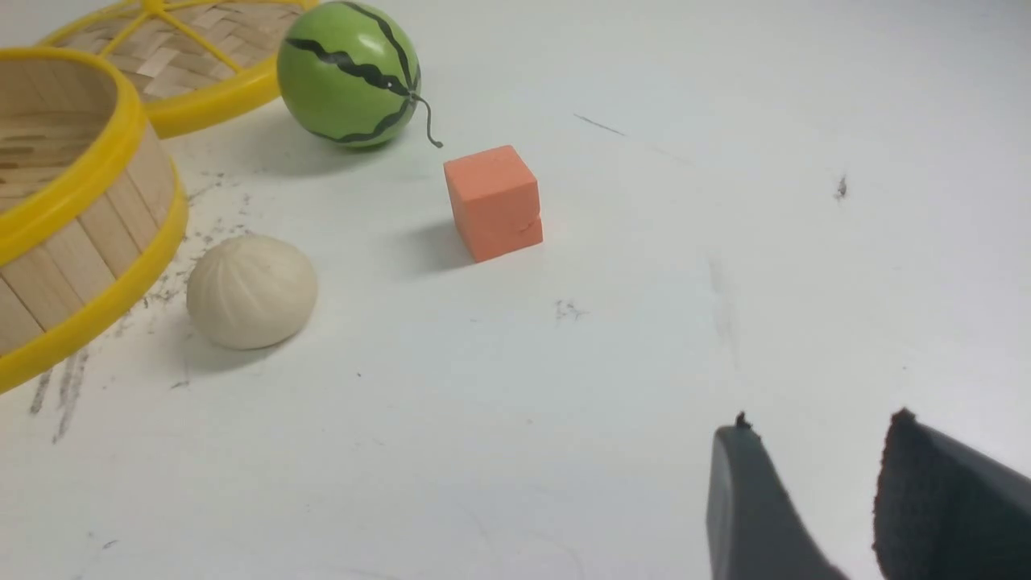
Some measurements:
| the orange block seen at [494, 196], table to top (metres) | 0.04 |
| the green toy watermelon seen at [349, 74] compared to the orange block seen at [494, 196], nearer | orange block |
